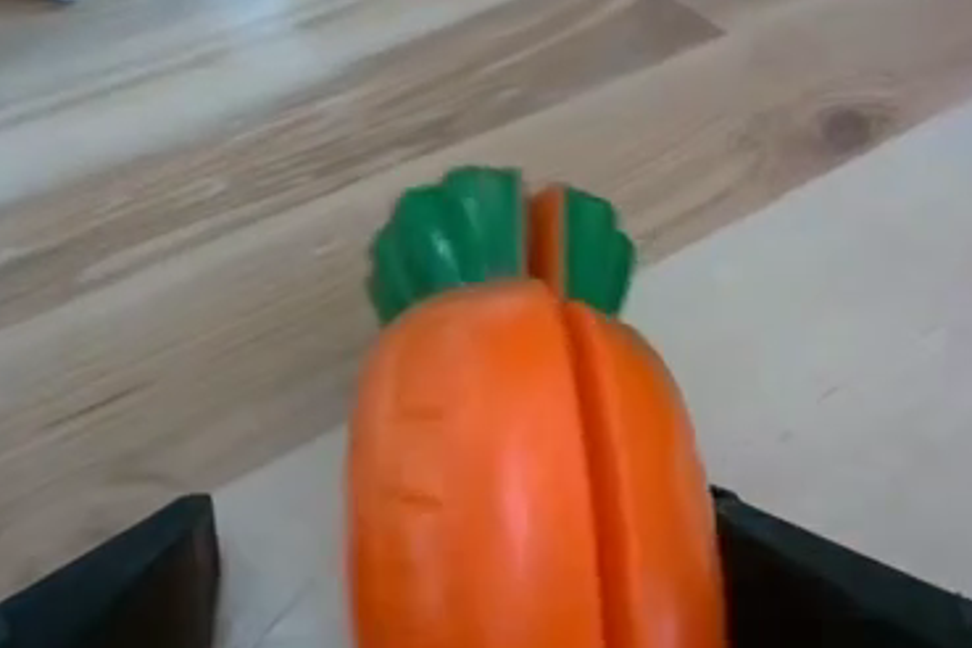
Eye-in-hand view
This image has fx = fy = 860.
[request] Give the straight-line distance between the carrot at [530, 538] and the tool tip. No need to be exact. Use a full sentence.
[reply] Right now, the carrot at [530, 538] is 0.03 m from the gripper tips.
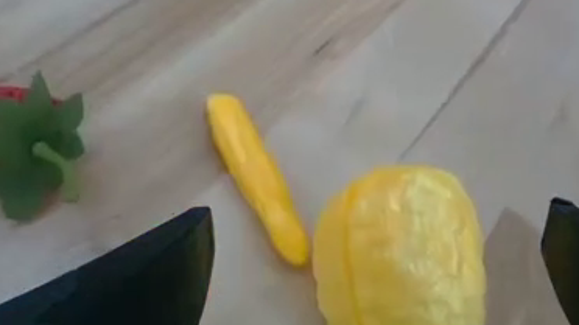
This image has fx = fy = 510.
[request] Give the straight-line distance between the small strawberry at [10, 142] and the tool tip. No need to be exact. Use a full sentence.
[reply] Right now, the small strawberry at [10, 142] is 0.10 m from the gripper tips.
